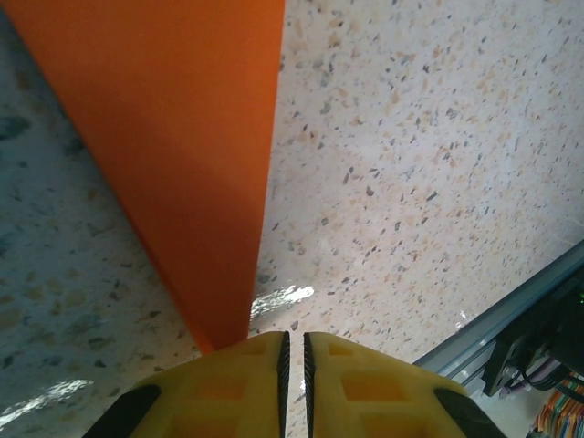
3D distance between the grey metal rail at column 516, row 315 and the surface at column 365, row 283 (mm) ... 210
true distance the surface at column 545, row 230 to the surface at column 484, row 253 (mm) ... 77
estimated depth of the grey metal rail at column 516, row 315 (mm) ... 266
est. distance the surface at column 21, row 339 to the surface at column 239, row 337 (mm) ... 41
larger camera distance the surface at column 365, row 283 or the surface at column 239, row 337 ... surface at column 365, row 283
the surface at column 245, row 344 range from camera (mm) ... 80
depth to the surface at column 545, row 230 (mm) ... 219
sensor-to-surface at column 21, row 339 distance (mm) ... 63
